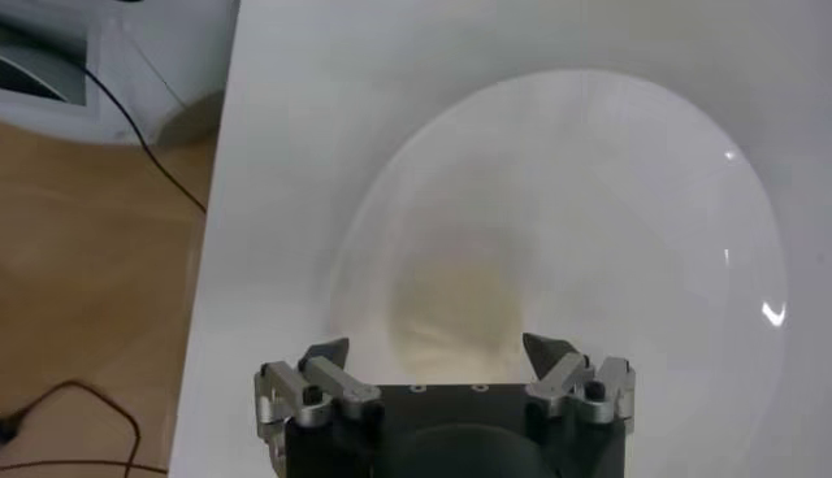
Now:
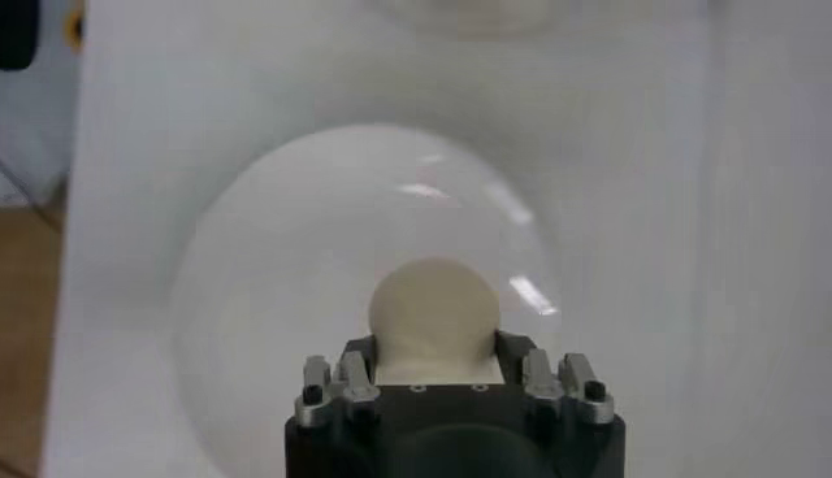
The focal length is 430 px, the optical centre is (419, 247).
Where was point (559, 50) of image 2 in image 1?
out of view
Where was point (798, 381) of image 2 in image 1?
out of view
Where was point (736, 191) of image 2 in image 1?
out of view
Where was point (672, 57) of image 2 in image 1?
out of view
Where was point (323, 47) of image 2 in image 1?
out of view
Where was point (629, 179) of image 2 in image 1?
out of view
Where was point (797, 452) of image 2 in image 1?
out of view
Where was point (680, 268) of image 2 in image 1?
out of view
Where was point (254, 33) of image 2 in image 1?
out of view
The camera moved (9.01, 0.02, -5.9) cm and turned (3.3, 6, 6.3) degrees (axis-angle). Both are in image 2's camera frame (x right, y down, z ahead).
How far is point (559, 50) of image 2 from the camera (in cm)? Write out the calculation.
In image 1: out of view, so can't triangulate
Depth by eye ≈ 39.3 cm
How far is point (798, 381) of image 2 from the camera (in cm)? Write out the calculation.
In image 1: out of view, so can't triangulate
Depth by eye ≈ 46.7 cm
